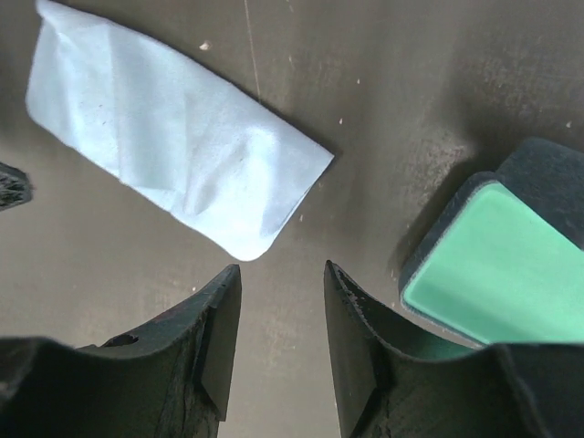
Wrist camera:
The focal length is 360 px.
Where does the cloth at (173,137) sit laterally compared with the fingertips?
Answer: 5.1 centimetres to the left
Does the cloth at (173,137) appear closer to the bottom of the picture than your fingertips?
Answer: no
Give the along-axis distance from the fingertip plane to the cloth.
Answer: roughly 5.6 centimetres
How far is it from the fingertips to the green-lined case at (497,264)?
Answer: roughly 9.5 centimetres
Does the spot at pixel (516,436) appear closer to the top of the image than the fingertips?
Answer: no
